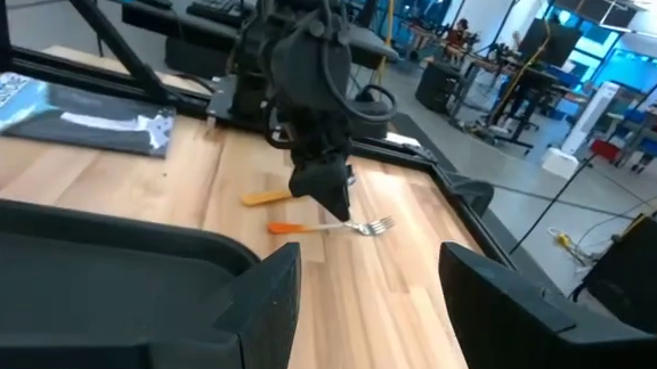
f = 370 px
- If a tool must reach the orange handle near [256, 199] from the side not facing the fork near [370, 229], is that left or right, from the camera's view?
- Left
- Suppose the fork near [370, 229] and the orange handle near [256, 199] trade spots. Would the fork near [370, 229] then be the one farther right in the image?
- No
